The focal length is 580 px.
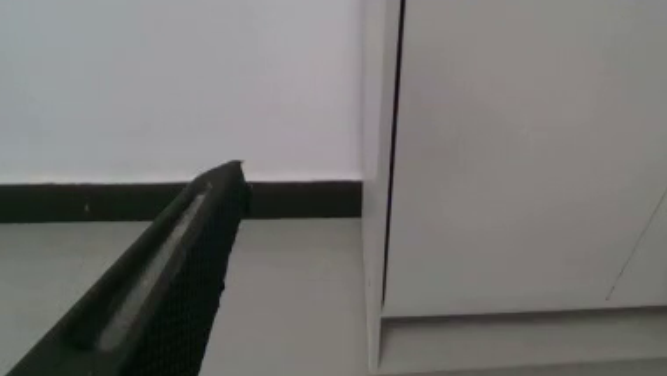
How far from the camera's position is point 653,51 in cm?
29.2

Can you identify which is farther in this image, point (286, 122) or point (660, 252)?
point (286, 122)

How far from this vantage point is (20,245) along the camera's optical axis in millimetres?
651

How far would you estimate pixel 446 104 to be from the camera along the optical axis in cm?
31.6

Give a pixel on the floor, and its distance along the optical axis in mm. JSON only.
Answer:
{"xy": [299, 283], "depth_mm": 612}

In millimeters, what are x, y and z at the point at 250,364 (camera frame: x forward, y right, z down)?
(553, -78, 167)

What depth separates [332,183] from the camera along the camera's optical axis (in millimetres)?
629

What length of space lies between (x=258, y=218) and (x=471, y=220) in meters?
0.335

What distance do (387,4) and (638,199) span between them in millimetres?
229

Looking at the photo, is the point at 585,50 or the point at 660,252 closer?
the point at 585,50

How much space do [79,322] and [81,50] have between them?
1.659 feet

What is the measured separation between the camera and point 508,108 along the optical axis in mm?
318

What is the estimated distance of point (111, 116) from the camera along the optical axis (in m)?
0.581

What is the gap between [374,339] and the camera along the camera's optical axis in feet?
1.608

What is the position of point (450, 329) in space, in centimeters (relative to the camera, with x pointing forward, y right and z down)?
(55.9, 11.6, 14.1)

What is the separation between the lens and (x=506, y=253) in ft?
1.343

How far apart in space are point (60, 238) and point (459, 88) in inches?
20.04

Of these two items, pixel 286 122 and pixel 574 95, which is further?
pixel 286 122
